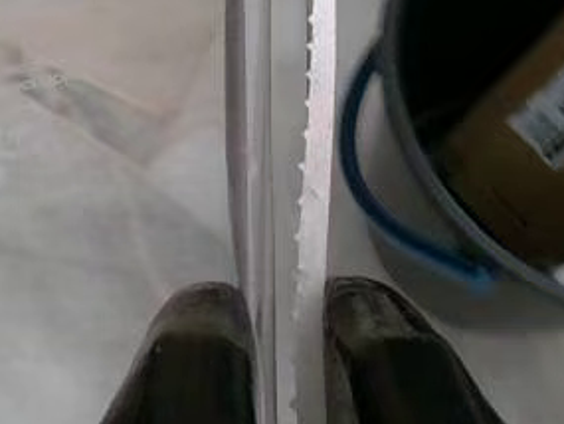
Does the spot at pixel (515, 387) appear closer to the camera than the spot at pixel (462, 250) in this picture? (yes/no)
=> no
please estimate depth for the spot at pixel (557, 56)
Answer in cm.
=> about 59.7 centimeters
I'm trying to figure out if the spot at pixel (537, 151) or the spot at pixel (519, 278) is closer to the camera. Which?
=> the spot at pixel (519, 278)
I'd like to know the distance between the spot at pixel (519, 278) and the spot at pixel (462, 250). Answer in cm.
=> about 3.9 centimeters
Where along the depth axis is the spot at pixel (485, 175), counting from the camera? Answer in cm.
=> about 67.6 centimeters
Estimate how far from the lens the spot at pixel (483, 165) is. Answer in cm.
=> about 67.4 centimeters
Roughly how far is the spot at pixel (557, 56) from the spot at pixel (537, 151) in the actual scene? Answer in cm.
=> about 7.6 centimeters
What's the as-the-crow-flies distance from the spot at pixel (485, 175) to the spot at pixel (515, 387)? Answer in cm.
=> about 17.7 centimeters
